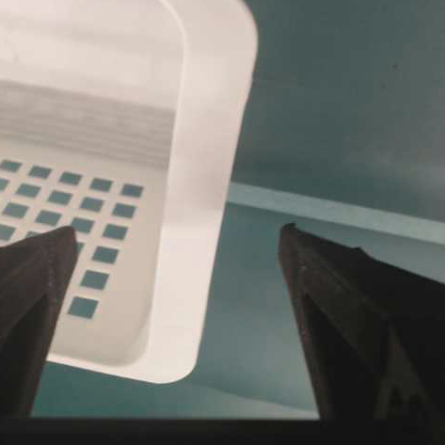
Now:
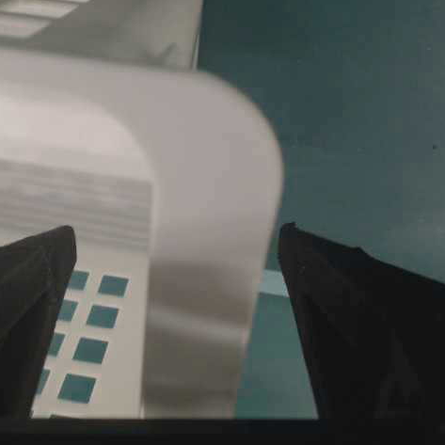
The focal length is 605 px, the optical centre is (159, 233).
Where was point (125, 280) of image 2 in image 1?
[140, 189]
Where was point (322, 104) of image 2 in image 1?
[299, 50]
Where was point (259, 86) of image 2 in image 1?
hidden
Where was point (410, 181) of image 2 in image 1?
[366, 113]
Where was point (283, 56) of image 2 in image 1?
[271, 10]
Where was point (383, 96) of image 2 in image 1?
[345, 44]
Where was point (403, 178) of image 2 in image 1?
[360, 111]
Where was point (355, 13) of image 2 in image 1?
out of view
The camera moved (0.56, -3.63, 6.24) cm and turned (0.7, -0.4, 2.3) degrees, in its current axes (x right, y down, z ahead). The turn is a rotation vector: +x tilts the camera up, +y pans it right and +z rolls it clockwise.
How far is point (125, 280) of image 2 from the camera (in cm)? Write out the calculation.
In image 1: (140, 189)
Lens distortion: small
Corrected for the turn = (140, 189) rotated by (-0.7, 0.4, -2.3) degrees = (143, 197)
Parallax in y = 197 - 280 = -83 px
Pixels from centre = 197 - 233 = -36 px
Depth = (focal length * move down - pixels from centre * move ahead) / parallax = (605 * (-3.63) - (-36) * 6.24) / (-83) = (-2196.15 - (-224.64)) / (-83) = -1971.51 / (-83) = 23.8 cm
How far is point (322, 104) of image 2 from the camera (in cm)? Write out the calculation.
In image 1: (299, 50)
Lens distortion: small
Corrected for the turn = (299, 50) rotated by (-0.7, 0.4, -2.3) degrees = (296, 52)
Parallax in y = 52 - 104 = -52 px
Pixels from centre = 52 - 233 = -181 px
Depth = (focal length * move down - pixels from centre * move ahead) / parallax = (605 * (-3.63) - (-181) * 6.24) / (-52) = (-2196.15 - (-1129.44)) / (-52) = -1066.71 / (-52) = 20.5 cm
